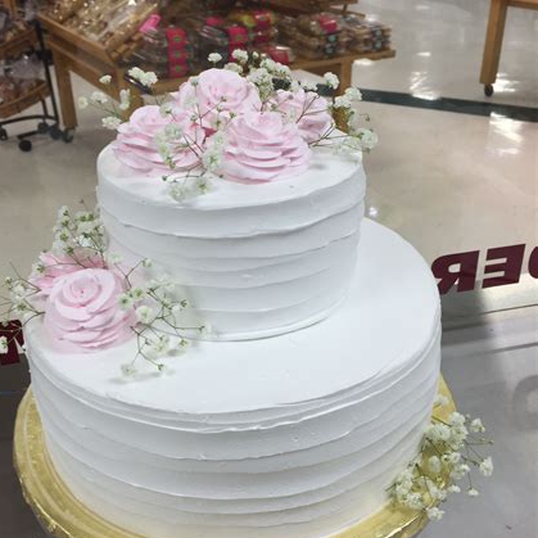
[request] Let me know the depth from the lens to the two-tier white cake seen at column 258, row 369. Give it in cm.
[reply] Approximately 77.0 cm.
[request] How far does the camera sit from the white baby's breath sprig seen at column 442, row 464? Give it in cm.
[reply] Looks like 81.8 cm.
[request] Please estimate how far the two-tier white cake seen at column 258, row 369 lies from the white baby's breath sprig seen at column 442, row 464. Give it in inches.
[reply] That's roughly 6.4 in.
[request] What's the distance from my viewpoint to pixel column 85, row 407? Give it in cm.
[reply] Pixel column 85, row 407 sits about 76.9 cm away.
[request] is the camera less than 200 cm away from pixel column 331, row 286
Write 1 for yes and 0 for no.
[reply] 1
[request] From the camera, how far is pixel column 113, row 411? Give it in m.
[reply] Approximately 0.759 m.
